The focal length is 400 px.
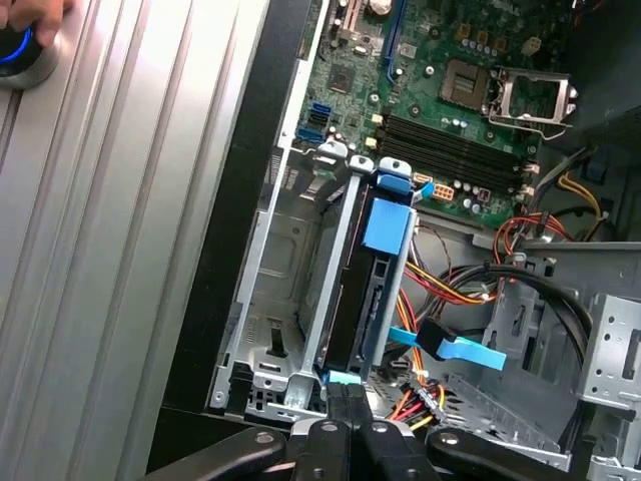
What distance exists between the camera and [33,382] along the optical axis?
33.2 centimetres

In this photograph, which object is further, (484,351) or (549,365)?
(549,365)

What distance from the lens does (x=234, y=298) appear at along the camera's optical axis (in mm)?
186

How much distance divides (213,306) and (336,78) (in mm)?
247

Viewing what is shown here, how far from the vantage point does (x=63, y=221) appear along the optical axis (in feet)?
1.097

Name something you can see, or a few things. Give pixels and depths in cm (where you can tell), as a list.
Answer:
- blue-lit button (19, 50): 30.7 cm
- disk (356, 301): 20.9 cm
- flat blue cable (451, 349)
- metal drive cage (275, 301): 35.2 cm

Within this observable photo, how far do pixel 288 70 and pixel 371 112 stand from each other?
0.586ft

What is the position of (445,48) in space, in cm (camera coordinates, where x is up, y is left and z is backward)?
(17.9, -11.3, -35.7)

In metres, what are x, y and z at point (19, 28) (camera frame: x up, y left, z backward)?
(0.168, 0.232, -0.303)

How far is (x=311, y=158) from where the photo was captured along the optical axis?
216 millimetres

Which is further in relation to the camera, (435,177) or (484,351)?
(435,177)

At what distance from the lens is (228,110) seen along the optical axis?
1.159ft

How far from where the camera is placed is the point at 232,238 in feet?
0.594

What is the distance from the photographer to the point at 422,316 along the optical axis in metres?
0.313

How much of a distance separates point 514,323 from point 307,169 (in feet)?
0.708

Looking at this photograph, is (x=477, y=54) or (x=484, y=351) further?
(x=477, y=54)

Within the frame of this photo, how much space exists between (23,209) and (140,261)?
4.09 inches

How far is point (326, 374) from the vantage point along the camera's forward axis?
207mm
